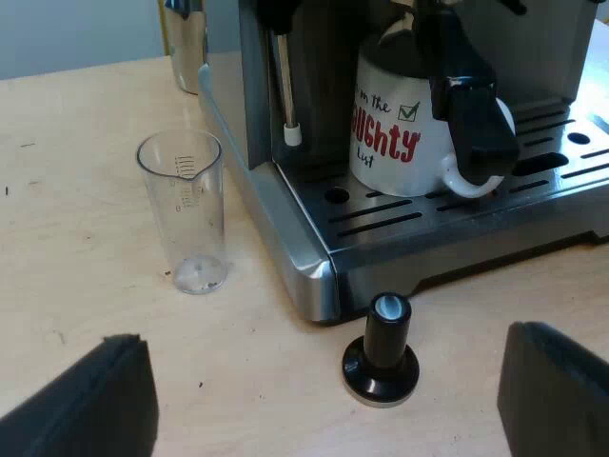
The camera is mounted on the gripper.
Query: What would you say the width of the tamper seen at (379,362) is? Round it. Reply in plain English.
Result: To fit around the tamper seen at (379,362), the fingers should spread 4 centimetres.
